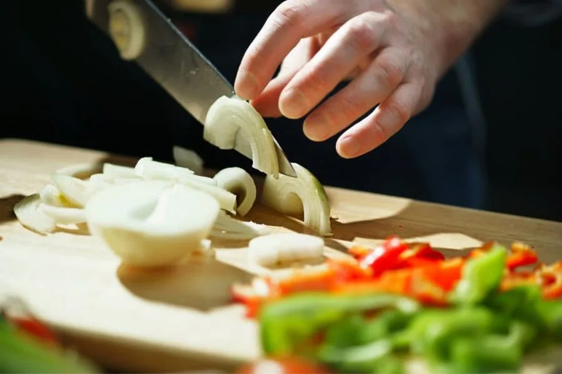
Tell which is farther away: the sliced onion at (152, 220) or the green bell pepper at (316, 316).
sliced onion
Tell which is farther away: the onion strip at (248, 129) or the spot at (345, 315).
onion strip at (248, 129)
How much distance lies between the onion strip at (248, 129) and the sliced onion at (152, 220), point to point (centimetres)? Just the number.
11.3
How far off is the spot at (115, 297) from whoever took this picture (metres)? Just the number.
0.561
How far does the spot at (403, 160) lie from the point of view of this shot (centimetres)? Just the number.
95.1
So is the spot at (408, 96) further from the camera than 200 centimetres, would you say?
nope
